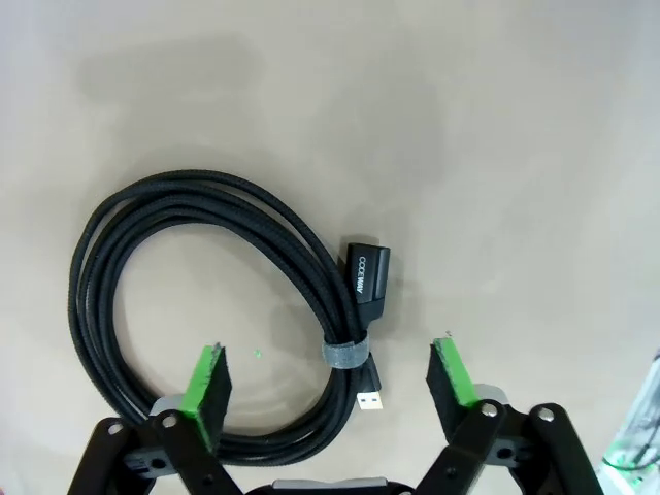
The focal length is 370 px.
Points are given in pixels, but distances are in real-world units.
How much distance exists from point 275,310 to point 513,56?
0.159 metres

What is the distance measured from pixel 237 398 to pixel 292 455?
43 millimetres

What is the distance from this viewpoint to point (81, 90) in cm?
13.8

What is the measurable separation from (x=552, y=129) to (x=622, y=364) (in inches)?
6.42

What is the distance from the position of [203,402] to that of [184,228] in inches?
3.21

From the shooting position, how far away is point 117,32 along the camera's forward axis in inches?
5.14

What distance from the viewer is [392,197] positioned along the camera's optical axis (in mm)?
155

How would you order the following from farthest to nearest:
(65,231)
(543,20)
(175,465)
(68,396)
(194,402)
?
1. (68,396)
2. (65,231)
3. (543,20)
4. (194,402)
5. (175,465)

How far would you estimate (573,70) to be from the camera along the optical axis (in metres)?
0.136

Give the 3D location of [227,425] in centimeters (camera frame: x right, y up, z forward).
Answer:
(-5.7, -9.6, 18.9)

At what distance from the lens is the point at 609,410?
0.196m

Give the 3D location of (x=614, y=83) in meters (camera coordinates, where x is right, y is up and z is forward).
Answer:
(0.146, 0.088, 0.137)

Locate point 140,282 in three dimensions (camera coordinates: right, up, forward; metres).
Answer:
(-0.091, -0.013, 0.165)

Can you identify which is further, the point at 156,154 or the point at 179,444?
the point at 156,154

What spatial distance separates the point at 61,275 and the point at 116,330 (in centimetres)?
4.3

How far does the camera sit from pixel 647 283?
6.62 inches

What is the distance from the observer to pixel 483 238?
0.160 m

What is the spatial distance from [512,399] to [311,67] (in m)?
0.201

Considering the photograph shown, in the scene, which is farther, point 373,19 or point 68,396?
point 68,396

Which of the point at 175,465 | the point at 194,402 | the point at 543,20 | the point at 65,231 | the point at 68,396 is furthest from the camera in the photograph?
the point at 68,396

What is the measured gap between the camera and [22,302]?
169 mm

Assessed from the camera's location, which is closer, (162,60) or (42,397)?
(162,60)

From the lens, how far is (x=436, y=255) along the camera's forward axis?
0.162m
